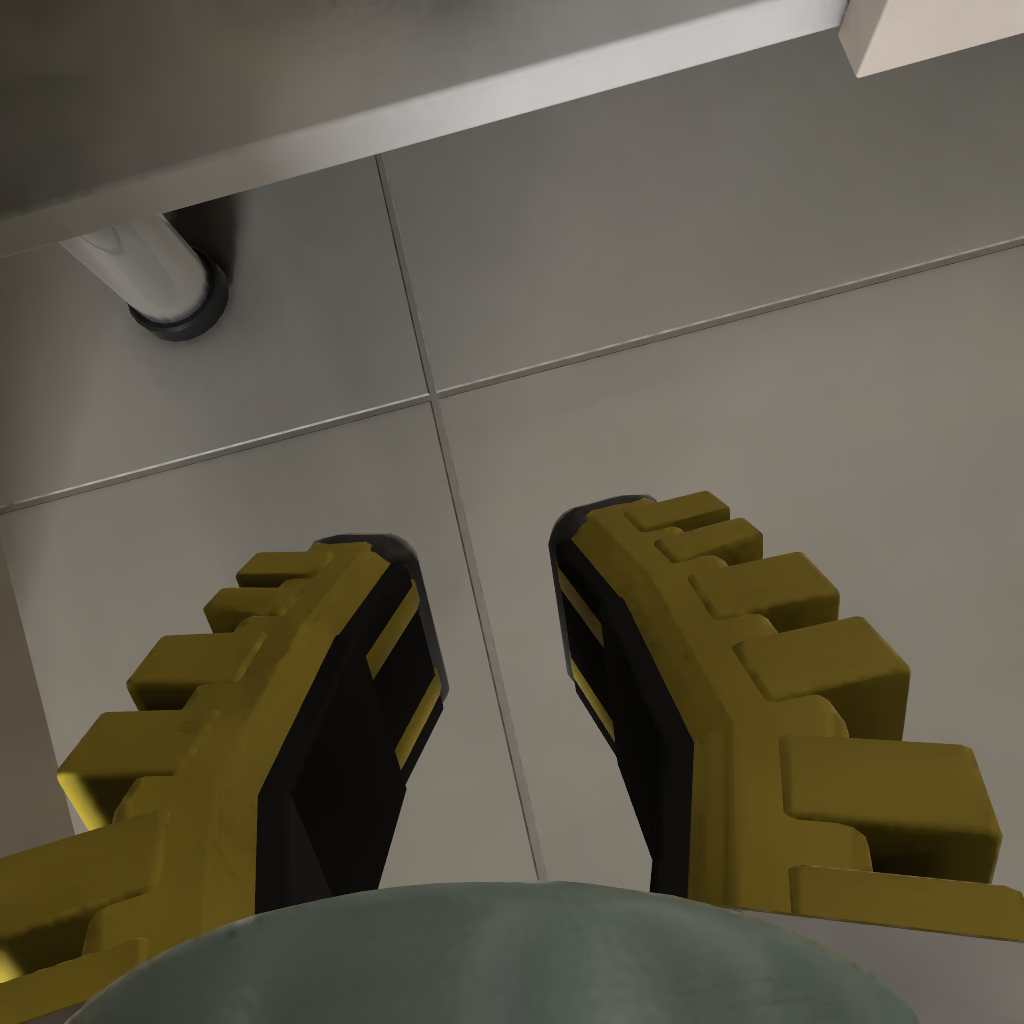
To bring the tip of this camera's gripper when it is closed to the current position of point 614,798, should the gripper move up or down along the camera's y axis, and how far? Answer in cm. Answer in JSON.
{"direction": "down", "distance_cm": 9.1}

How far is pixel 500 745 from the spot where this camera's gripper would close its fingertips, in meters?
0.208

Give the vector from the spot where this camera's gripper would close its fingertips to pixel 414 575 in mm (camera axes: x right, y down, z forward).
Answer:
(-12, -10, -1)

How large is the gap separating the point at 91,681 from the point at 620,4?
0.326m

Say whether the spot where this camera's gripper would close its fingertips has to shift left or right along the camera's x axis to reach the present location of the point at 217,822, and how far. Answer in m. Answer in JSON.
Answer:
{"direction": "left", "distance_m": 0.025}

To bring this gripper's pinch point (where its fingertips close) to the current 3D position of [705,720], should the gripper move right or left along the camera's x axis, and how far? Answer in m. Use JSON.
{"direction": "right", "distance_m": 0.021}

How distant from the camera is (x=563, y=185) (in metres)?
0.370

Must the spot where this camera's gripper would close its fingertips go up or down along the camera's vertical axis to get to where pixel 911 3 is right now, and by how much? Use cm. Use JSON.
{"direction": "up", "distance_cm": 16.1}

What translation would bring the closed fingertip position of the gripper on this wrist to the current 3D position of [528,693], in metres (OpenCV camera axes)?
(0.009, 0.054, 0.198)

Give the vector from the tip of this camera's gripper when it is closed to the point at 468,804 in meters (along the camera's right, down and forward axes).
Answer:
(-0.015, 0.096, 0.190)

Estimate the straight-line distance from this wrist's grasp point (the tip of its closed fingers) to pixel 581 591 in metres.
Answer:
0.019

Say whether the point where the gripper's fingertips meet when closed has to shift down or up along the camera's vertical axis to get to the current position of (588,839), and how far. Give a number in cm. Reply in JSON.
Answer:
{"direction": "down", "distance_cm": 10.6}

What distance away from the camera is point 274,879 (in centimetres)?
6.9

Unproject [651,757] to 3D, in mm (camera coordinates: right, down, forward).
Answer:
(15, 26, 82)

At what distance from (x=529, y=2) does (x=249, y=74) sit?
90mm

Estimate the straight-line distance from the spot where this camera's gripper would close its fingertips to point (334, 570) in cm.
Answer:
2.6

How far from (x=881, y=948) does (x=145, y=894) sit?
5.8cm

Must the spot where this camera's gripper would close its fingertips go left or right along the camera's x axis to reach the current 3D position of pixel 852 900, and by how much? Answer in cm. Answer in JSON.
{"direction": "right", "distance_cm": 2.7}

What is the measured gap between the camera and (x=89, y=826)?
8.4 centimetres

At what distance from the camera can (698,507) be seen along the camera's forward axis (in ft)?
0.357
